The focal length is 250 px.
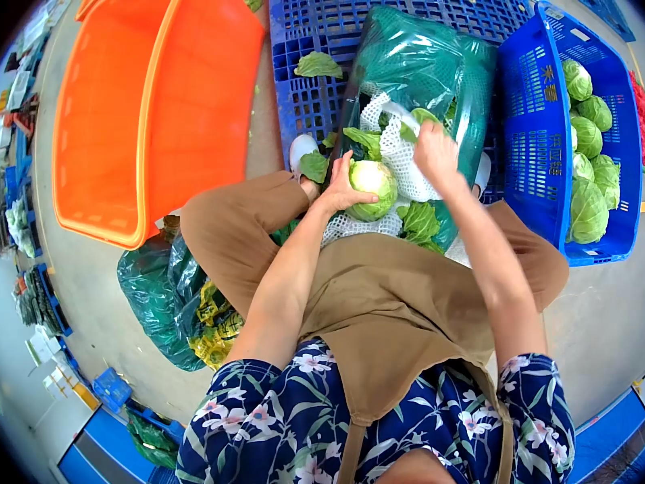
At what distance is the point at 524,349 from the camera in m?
0.199

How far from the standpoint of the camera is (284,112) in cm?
71.1

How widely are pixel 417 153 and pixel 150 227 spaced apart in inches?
20.08

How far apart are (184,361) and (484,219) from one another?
0.917m

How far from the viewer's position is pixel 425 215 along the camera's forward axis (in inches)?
23.32

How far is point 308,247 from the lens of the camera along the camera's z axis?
406mm

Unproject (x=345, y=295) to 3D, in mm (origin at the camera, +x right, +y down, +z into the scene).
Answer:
(41, 95, 433)

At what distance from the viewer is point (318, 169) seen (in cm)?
67.8

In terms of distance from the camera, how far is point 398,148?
1.640 feet

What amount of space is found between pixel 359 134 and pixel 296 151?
230 millimetres

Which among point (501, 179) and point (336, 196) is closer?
point (336, 196)

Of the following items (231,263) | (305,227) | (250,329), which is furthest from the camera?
(305,227)

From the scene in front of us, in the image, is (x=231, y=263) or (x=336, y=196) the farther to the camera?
(x=336, y=196)

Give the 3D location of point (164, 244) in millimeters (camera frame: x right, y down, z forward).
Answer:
(-474, 7, 634)

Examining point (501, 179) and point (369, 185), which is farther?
point (501, 179)

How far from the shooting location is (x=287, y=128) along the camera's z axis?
2.381 feet

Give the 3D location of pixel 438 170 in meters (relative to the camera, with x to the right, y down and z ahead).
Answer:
(0.183, -0.114, 0.352)

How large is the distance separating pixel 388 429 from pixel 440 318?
0.278 metres

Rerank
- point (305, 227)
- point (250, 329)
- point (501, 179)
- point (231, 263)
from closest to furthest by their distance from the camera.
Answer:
point (250, 329) < point (231, 263) < point (305, 227) < point (501, 179)

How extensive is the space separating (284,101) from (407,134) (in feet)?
1.404

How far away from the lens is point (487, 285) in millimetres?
298

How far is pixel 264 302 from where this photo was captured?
32.0 centimetres

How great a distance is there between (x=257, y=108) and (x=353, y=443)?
3.407 ft
